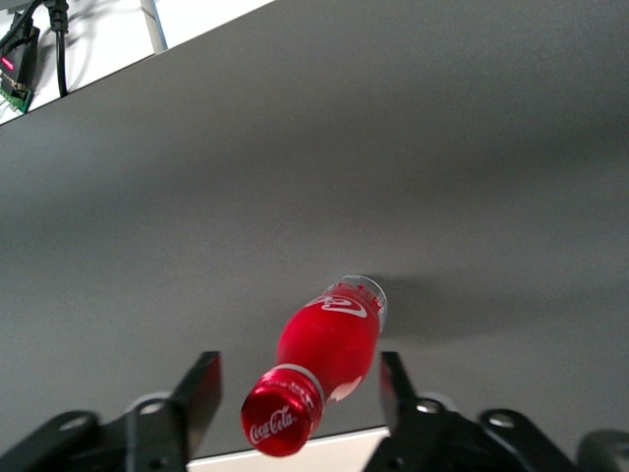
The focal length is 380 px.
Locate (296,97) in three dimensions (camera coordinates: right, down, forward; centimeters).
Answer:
(-1.9, -11.5, 31.4)

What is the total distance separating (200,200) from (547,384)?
1.032 ft

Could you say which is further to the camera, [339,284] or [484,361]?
[484,361]

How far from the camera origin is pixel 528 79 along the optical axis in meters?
0.273

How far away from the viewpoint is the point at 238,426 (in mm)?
333

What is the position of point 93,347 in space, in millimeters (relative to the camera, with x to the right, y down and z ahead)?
(-220, 109, 367)

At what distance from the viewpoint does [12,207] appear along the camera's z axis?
0.385 metres

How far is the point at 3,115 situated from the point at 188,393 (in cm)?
42.9

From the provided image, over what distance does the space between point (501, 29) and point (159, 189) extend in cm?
30.9

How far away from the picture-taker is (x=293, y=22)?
0.312 meters

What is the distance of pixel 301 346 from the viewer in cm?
16.2

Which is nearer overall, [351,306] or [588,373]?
[351,306]

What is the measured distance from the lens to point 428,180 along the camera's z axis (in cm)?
29.2

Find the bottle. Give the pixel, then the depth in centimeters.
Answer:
[329, 344], 16.6 centimeters

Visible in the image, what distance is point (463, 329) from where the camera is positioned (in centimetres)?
28.8

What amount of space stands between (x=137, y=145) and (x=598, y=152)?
376mm

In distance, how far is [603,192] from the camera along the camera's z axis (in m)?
0.265
